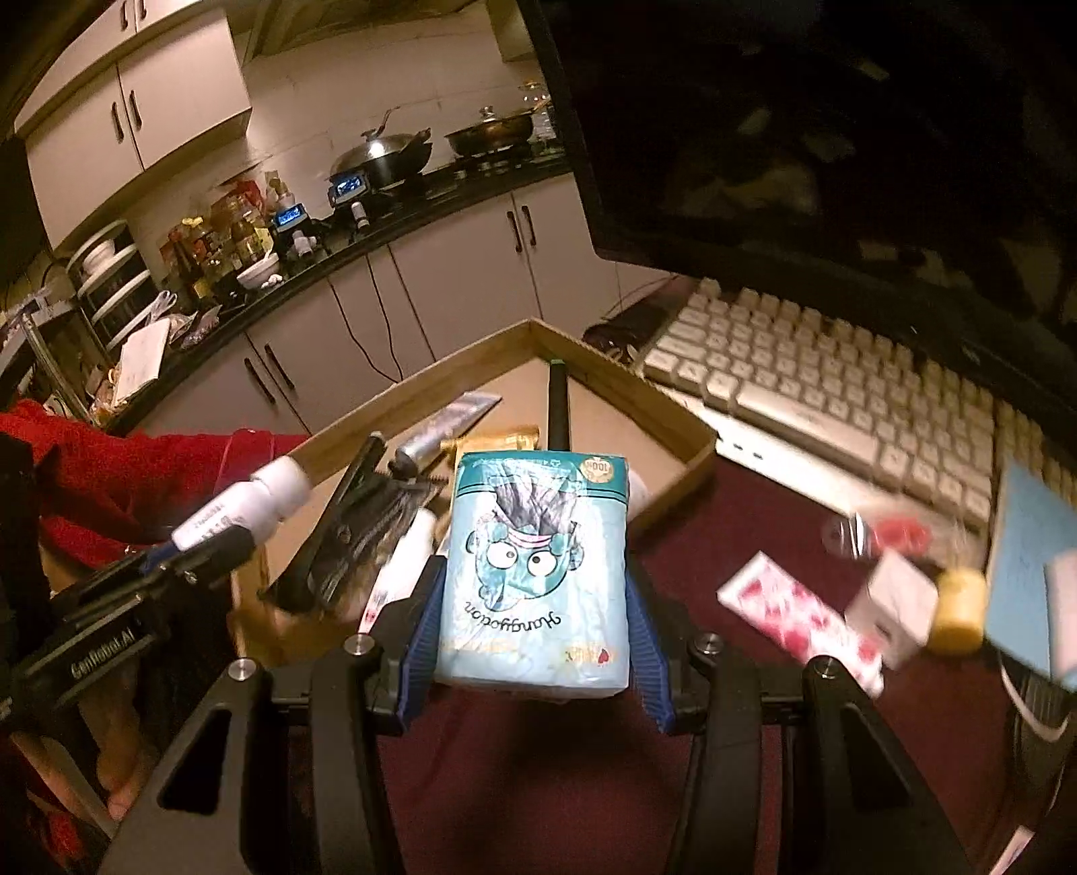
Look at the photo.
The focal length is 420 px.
<question>Someone says the black hair clip is farther from the camera than the light blue tissue pack. Are they right?</question>
<answer>yes</answer>
<question>If a divider were set up midway between the pink tube @ (795, 620) and the black hair clip, which compartment would the black hair clip end up in, from the camera's view: left or right?</question>
<answer>left</answer>
<question>If this photo were rotated a quarter turn clockwise, which part would the black hair clip end up in, top or bottom?</question>
<answer>top</answer>
<question>Coming at the silver tube @ (445, 425) from the same side as the pink tube @ (795, 620): is that the left or right in the camera image?</question>
<answer>right</answer>
